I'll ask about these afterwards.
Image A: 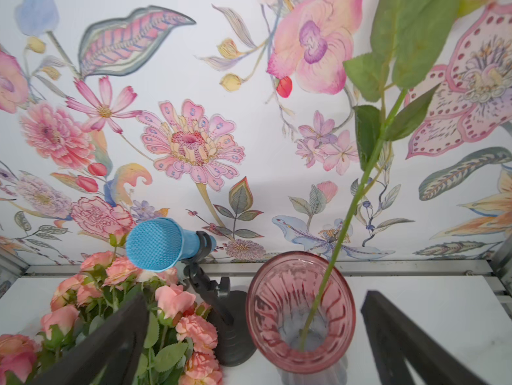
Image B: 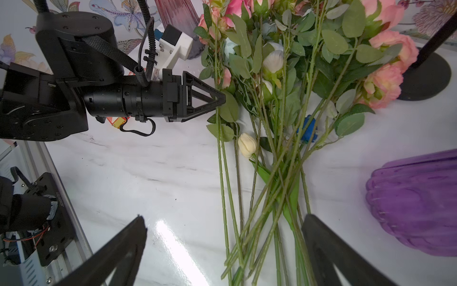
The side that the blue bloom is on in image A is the left.
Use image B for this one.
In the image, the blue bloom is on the right.
